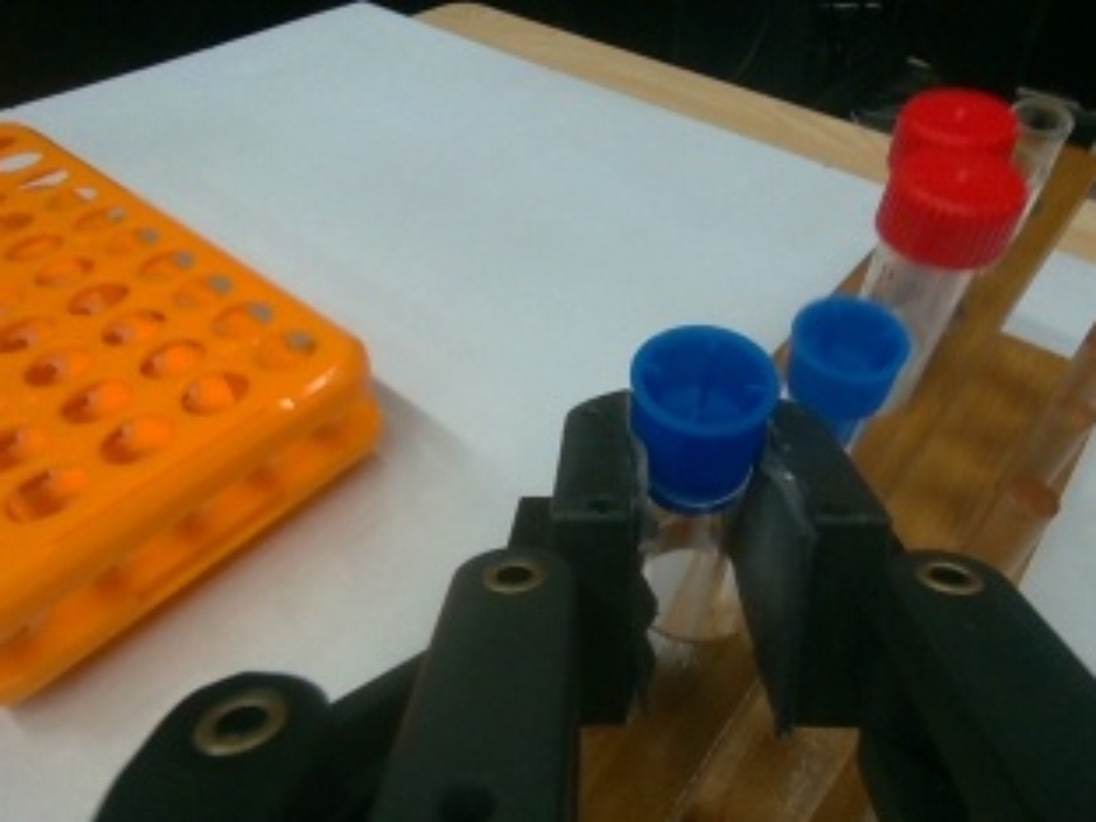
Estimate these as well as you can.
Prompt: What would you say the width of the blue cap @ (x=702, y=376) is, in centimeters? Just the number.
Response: 1.5

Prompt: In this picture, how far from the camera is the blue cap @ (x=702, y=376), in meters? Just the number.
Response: 0.087

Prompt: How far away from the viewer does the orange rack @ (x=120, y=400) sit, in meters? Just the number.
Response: 0.205

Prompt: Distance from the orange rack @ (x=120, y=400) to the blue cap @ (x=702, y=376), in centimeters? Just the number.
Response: 18.6

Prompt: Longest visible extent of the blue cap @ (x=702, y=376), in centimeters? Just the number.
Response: 2.1

